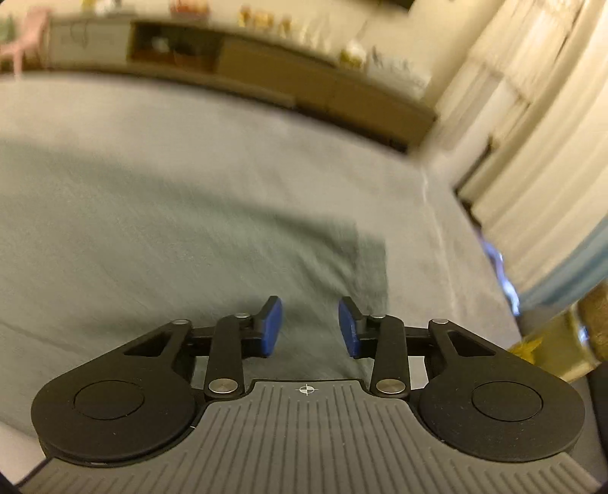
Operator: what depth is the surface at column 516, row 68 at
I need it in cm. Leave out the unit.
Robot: 94.6
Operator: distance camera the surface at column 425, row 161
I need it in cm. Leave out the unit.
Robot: 145.7
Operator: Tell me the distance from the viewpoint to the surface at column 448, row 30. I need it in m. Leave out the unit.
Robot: 1.143
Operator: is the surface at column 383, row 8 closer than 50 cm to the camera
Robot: No.
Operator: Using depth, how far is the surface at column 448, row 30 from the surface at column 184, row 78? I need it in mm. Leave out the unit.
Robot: 1493
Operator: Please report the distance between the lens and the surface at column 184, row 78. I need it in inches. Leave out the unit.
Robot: 44.3
